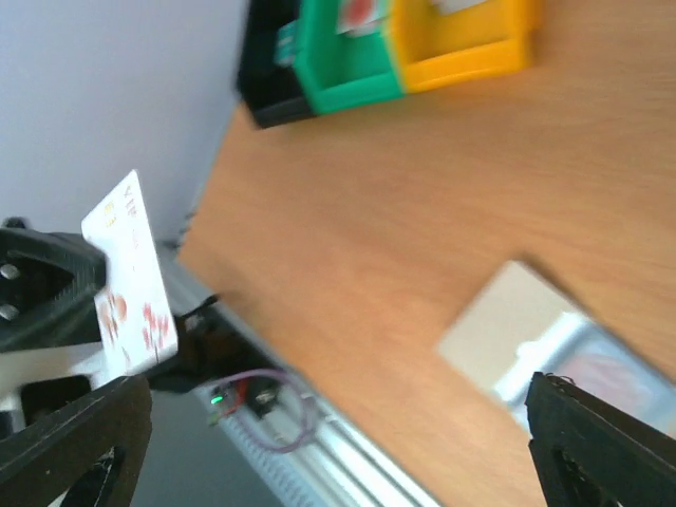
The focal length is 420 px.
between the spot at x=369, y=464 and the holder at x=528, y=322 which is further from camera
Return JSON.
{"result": "spot at x=369, y=464"}
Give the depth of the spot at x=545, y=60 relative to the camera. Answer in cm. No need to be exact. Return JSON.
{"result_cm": 38}
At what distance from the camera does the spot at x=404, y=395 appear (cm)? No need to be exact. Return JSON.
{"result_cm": 41}
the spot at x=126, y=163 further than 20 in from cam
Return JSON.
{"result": true}
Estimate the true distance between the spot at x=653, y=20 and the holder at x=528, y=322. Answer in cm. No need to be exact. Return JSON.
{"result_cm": 26}
